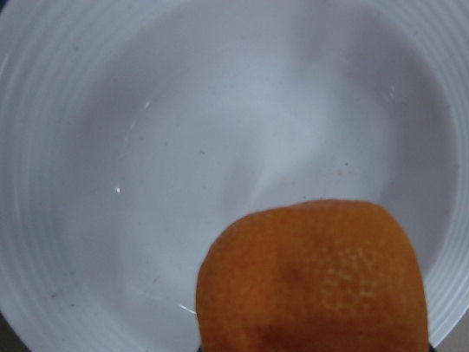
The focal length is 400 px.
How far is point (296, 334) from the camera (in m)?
0.12
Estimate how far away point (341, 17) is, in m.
0.15
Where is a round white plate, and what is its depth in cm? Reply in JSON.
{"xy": [160, 120], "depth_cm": 16.1}
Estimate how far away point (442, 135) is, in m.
0.18
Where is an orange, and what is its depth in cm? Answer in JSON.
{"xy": [310, 301], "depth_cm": 11.5}
